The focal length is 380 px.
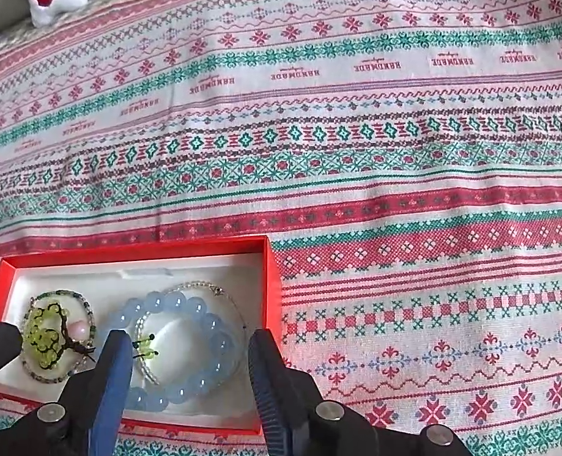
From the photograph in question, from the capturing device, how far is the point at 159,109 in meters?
0.306

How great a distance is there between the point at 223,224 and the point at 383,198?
10.5 centimetres

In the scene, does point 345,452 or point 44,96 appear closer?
point 345,452

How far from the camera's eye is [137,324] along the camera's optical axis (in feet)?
0.606

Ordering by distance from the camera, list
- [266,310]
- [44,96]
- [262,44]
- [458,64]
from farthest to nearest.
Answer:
[44,96], [262,44], [458,64], [266,310]

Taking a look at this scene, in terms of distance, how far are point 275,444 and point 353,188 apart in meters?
0.184

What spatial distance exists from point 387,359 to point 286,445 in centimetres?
13.6

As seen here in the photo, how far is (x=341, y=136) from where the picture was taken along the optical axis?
0.879 ft

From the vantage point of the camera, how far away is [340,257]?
22.7 cm

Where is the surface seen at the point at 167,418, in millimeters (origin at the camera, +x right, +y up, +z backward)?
(-48, -87, -150)

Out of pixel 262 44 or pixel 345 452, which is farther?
pixel 262 44

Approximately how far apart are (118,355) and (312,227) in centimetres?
15.9

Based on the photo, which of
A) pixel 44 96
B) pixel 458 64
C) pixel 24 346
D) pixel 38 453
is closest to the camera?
pixel 38 453

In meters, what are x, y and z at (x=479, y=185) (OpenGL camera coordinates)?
(0.135, 0.029, -0.226)

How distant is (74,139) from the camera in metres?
0.312

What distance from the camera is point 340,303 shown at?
0.213 metres

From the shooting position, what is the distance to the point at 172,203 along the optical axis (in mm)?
254

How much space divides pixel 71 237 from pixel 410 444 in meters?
0.272

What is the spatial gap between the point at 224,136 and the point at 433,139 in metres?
0.155

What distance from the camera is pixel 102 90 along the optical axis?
1.099ft

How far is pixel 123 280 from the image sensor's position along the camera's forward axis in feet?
0.662

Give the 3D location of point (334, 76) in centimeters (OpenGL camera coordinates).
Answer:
(5.0, 12.6, -29.6)

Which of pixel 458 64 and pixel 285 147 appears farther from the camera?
pixel 458 64
